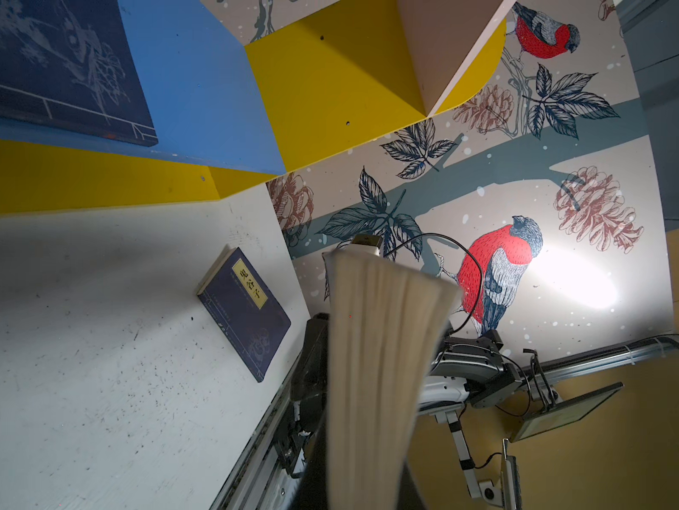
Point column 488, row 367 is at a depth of 46.6 cm.
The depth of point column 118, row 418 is 27.6 cm.
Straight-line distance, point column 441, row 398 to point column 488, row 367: 11.3 cm.
